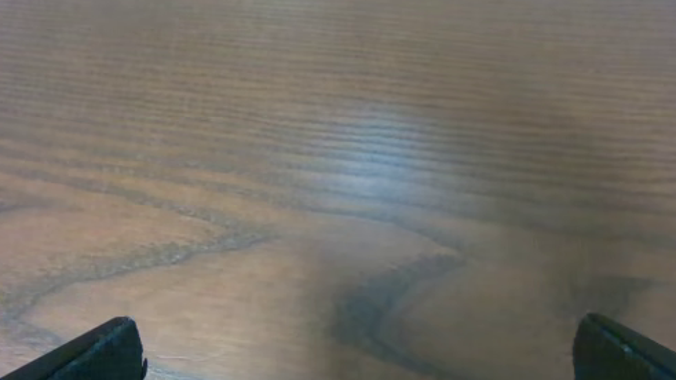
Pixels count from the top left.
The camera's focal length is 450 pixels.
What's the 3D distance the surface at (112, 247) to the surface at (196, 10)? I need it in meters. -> 0.140 m
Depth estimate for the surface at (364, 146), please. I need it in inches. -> 8.3 in
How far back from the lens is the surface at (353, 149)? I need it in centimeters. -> 21.1 cm
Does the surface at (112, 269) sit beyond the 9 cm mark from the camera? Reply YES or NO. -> YES
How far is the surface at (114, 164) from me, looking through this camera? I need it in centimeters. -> 20.9 cm
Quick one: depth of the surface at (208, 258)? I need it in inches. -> 7.4 in
